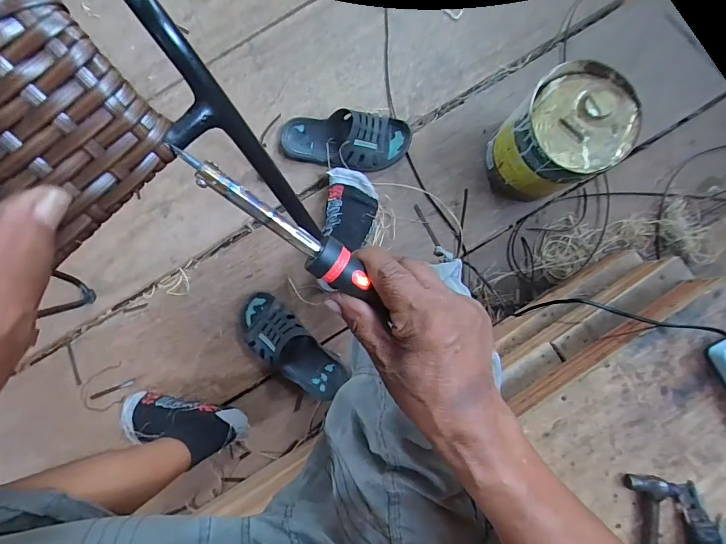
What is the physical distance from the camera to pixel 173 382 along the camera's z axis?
747mm

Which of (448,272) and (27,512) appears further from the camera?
(27,512)

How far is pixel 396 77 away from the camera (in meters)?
0.79

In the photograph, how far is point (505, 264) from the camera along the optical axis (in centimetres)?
78.4

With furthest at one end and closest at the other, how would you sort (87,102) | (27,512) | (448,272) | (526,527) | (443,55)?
(443,55) > (27,512) > (448,272) > (526,527) > (87,102)

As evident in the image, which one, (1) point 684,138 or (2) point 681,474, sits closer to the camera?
(2) point 681,474

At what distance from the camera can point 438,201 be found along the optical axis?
0.76 metres

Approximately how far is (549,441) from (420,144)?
0.56 metres

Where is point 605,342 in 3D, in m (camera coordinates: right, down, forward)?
(0.305, 0.089, 0.500)

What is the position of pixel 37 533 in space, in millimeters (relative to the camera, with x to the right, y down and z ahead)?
(-298, 240, 363)

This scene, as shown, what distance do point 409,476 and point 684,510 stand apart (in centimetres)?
36.5

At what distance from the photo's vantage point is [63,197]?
0.16 metres

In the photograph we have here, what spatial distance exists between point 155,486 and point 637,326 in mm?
677

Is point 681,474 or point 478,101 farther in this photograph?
point 478,101

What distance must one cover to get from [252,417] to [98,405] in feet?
0.95

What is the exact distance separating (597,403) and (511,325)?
18.6 cm

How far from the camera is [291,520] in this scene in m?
0.39

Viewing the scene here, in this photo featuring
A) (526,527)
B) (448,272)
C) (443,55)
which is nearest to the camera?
(526,527)

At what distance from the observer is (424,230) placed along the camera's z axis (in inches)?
30.19

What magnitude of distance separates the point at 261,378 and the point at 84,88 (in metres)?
0.66

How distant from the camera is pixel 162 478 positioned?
22.59 inches

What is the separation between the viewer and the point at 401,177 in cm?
76.0

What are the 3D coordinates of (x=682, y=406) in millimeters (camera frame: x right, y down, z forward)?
(364, 153, 452)
